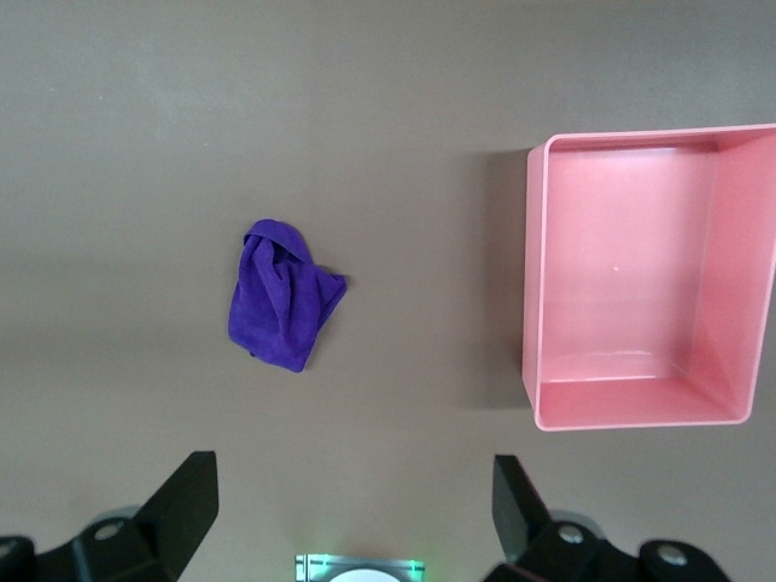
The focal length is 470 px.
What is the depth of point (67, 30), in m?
0.524
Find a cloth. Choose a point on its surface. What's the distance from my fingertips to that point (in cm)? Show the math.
Where the fingertips would meet: at (360, 463), depth ≈ 16.4 cm
Cloth: at (284, 300), depth ≈ 54.8 cm
Ahead = object depth - fingertip depth = 54.8 - 16.4 = 38.4 cm
Right of the fingertips ≈ -11.4 cm
Down from the fingertips ≈ -5.1 cm
Straight-line distance = √(ahead² + right² + down²) = √(38.4² + (-11.4)² + (-5.1)²) = 40.4 cm
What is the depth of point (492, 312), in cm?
60.1
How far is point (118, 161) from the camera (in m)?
0.561
